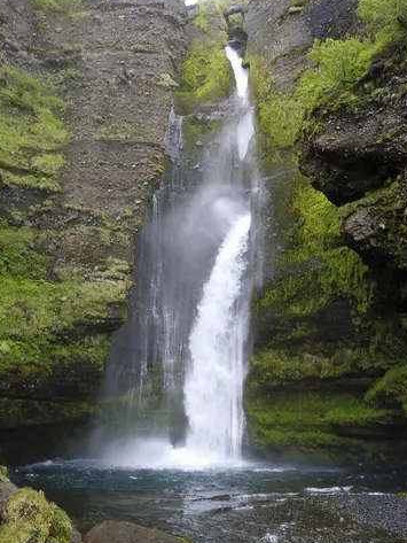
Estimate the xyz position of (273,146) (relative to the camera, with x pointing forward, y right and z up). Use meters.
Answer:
(22.57, 3.05, 5.46)

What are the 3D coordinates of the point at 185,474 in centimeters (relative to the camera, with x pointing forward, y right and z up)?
(1585, -57, -627)

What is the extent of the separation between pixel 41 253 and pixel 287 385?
31.7 feet

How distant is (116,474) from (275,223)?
10611mm

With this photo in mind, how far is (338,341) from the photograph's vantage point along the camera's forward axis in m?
17.1

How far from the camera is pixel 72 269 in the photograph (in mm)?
17731

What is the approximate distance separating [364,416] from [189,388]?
636 centimetres

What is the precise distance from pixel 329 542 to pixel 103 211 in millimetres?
13647

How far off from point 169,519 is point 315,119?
10.6 m

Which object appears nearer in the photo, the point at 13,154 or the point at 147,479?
the point at 147,479

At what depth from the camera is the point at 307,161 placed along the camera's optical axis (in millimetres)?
14442

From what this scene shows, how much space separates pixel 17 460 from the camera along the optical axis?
1687 cm

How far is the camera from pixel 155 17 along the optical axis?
29504mm

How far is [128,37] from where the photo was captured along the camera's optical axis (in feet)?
90.7

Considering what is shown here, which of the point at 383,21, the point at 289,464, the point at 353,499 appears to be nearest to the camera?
the point at 353,499

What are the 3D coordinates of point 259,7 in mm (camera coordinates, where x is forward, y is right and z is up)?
(31918, 3457, 16251)

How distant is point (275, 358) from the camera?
18075mm

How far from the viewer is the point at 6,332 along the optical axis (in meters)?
15.3

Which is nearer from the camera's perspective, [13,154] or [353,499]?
[353,499]

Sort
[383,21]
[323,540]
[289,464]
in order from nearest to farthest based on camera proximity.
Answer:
[323,540], [383,21], [289,464]

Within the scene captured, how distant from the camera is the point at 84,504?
11.9 m

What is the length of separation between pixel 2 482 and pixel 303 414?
41.1 ft

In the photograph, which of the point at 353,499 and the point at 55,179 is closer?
the point at 353,499
